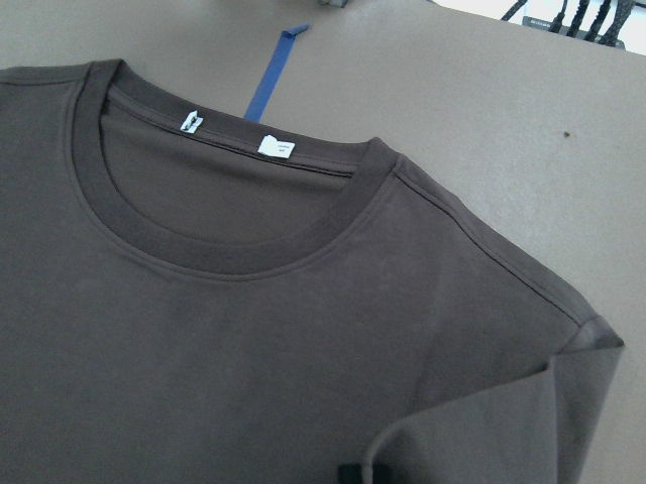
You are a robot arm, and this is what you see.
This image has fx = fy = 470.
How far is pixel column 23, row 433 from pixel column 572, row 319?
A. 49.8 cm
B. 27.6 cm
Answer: B
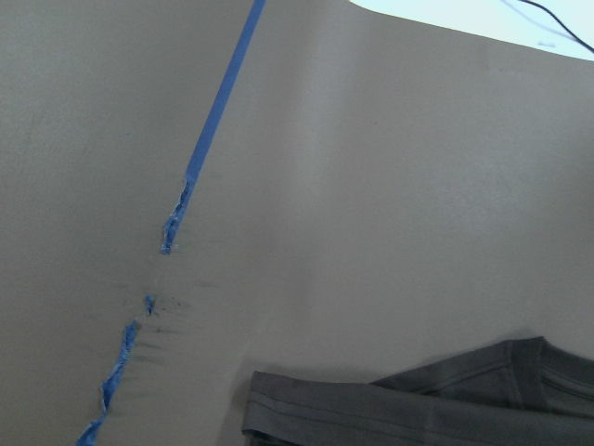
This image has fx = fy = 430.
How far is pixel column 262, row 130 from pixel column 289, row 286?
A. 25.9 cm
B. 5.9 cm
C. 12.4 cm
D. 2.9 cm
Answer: C
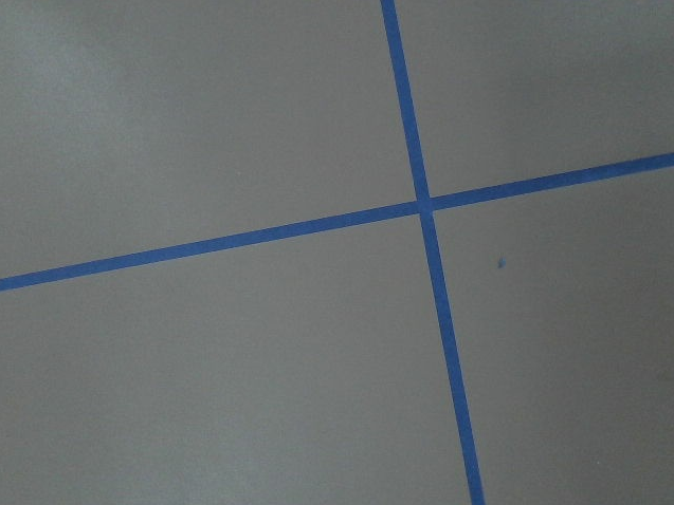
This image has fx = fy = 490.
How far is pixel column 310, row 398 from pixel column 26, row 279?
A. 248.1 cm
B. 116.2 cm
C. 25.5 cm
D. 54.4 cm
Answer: C
